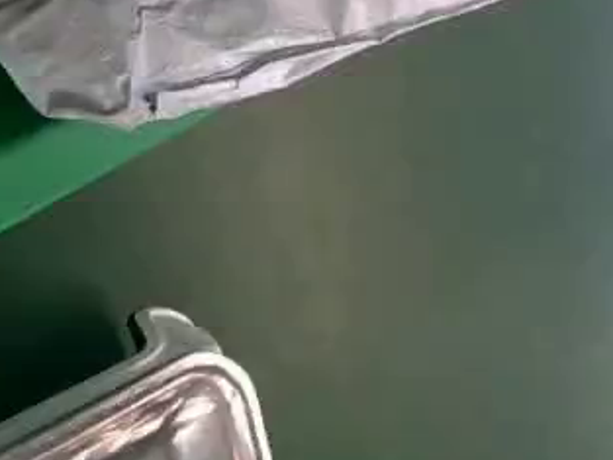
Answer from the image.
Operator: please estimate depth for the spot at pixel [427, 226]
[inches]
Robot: 15.3 in
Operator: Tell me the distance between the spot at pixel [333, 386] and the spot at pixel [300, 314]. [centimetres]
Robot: 3.7 cm
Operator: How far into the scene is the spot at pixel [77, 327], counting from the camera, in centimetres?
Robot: 28.5 cm
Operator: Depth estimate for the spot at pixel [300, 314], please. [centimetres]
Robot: 34.2 cm
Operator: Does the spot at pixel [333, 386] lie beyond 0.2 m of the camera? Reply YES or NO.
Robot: YES
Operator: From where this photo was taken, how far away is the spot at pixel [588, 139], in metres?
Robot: 0.472 m
